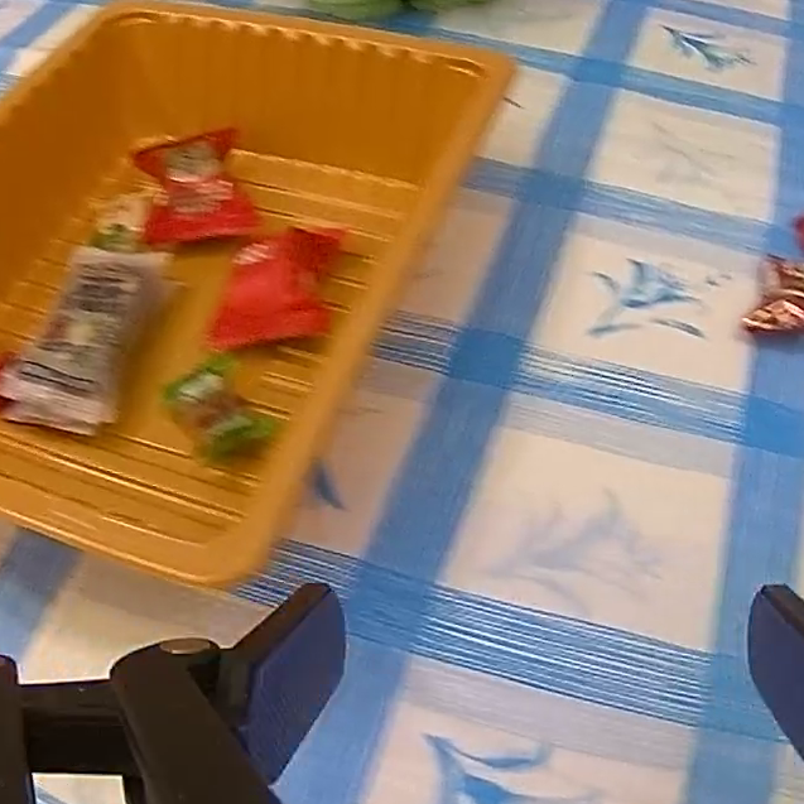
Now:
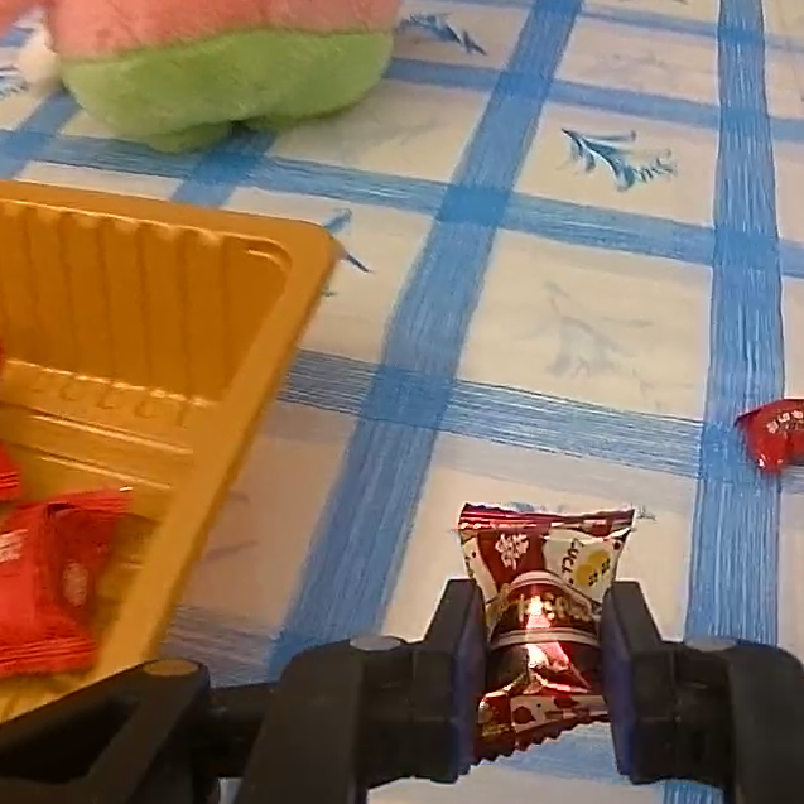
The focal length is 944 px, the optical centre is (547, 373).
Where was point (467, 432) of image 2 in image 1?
[596, 213]
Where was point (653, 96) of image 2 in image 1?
[736, 10]
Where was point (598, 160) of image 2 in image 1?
[693, 50]
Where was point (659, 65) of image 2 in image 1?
out of view
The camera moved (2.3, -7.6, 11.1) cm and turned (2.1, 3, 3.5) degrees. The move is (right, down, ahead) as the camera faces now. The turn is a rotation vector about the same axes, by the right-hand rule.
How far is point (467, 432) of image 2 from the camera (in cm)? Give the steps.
Same point in image 1: (596, 213)
Lens distortion: small
Without the rotation = (596, 213) rotated by (-2.1, -3, -3.5) degrees = (538, 247)
Shift in y = 247 - 432 = -185 px
Pixels from centre = 247 - 373 = -126 px
Depth = (focal length * move down - pixels from centre * move ahead) / shift = (944 * (-7.6) - (-126) * 11.1) / (-185) = (-7174.4 - (-1398.6)) / (-185) = -5775.8 / (-185) = 31.2 cm
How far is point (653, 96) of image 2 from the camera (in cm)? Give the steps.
Same point in image 1: (736, 10)
Lens distortion: too large to triangulate
Depth by eye: about 47.5 cm
